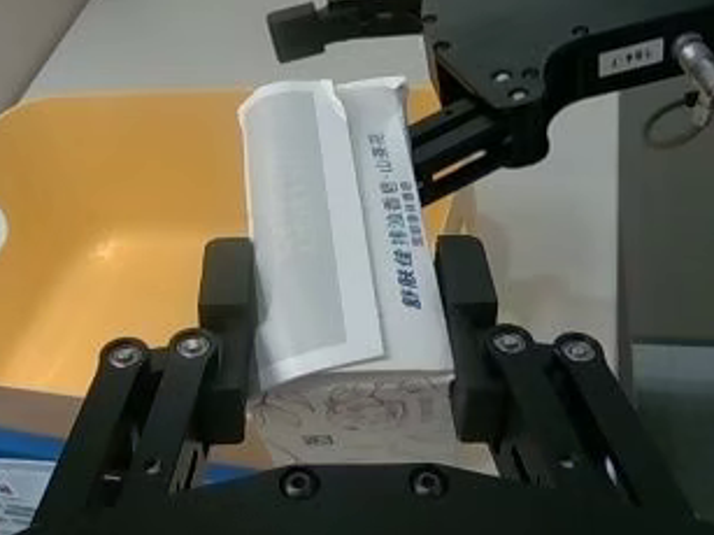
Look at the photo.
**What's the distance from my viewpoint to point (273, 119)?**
7 in

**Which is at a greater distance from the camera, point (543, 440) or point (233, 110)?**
point (233, 110)

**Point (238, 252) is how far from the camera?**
7 in

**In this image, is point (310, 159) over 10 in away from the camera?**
nope

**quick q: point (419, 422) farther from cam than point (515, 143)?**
nope

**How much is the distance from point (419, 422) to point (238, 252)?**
2 in

